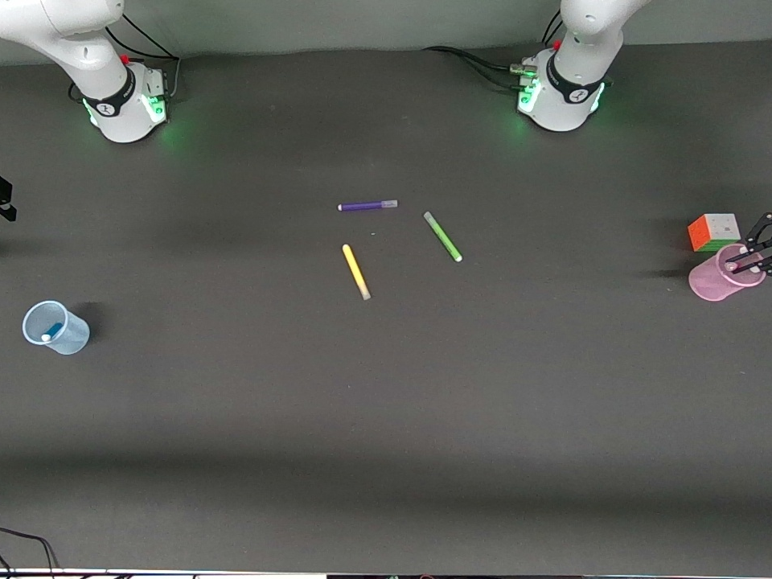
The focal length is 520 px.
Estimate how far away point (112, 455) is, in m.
1.005
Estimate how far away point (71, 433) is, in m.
1.025
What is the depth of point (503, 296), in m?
1.090
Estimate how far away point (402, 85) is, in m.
1.279
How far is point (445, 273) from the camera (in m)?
1.115
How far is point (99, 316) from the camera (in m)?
1.113
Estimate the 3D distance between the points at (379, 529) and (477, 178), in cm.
76.9
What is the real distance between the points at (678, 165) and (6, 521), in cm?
157.3
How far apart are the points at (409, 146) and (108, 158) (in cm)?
71.6
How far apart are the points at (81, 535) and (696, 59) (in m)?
1.723
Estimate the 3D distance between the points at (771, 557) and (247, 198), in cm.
120.0
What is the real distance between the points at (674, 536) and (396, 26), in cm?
122.2
